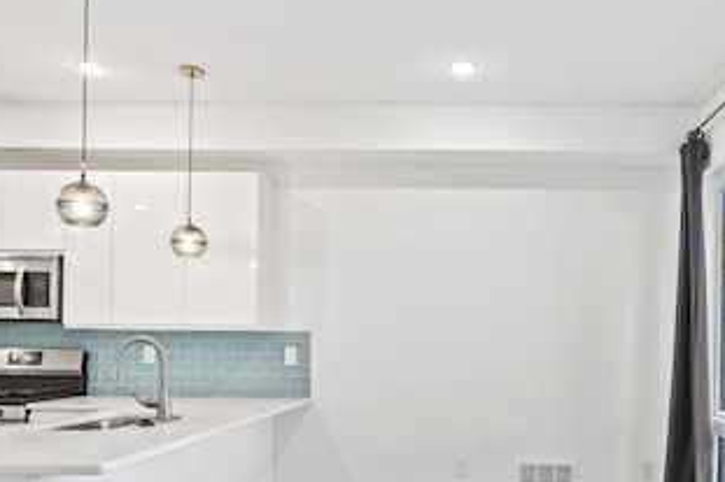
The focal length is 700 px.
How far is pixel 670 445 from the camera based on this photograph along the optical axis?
12.4ft

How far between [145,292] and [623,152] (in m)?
3.08

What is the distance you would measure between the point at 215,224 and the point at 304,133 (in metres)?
0.78

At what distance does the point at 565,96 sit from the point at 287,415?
270 centimetres

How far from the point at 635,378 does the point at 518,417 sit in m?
0.82

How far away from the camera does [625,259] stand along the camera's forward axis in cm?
444

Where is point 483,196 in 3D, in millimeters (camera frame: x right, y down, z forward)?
(825, -285, 4661)

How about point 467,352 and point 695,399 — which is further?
point 467,352

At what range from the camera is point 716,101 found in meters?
3.76

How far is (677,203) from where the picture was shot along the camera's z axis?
4.41 m

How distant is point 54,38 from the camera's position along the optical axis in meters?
3.80

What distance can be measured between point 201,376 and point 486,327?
6.33 feet

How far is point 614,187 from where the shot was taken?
4.52 metres

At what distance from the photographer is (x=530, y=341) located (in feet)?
14.7

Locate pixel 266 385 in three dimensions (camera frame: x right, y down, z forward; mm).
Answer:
(-624, 986, 4742)

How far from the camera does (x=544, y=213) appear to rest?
4575 millimetres

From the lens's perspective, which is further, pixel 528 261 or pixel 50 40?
pixel 528 261

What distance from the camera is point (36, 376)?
496 cm

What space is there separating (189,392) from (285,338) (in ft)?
2.38

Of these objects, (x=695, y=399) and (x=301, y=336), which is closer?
(x=695, y=399)

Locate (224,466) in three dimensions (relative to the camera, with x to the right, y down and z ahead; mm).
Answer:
(-736, 1241, 3816)
